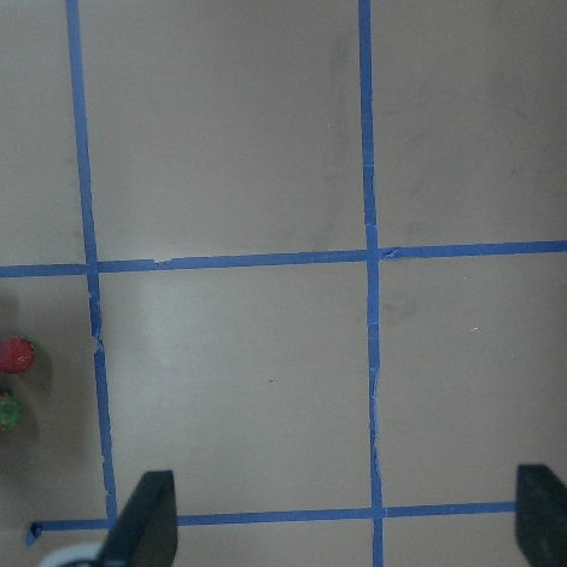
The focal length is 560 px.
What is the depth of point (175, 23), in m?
0.464
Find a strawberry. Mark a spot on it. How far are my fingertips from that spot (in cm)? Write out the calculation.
Where the fingertips would meet: at (342, 481), depth ≈ 16.0 cm
Strawberry: at (15, 352), depth ≈ 46.4 cm
Ahead = object depth − fingertip depth = 46.4 − 16.0 = 30.4 cm
Right of the fingertips ≈ -24.8 cm
Down from the fingertips ≈ 0.3 cm
Total distance = √(ahead² + right² + down²) = √(30.4² + (-24.8)² + 0.3²) = 39.2 cm
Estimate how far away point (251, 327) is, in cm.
49.2
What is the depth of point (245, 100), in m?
0.471
